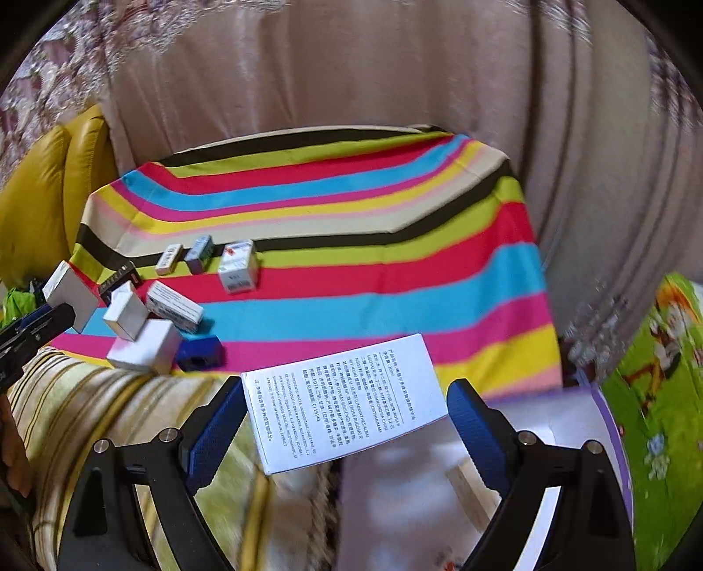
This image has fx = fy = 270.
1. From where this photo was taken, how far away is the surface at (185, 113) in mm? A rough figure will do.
482 mm.
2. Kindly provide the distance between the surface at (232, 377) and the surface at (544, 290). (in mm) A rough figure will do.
332 mm.
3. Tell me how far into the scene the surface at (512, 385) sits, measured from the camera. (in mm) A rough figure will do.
226 mm.
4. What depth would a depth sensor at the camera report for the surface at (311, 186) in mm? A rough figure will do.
578 mm.
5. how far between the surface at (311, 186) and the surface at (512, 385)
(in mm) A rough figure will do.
555 mm.
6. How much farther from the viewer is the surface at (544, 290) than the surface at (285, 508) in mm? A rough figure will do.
138 mm.
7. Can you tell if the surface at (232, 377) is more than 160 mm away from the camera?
No.
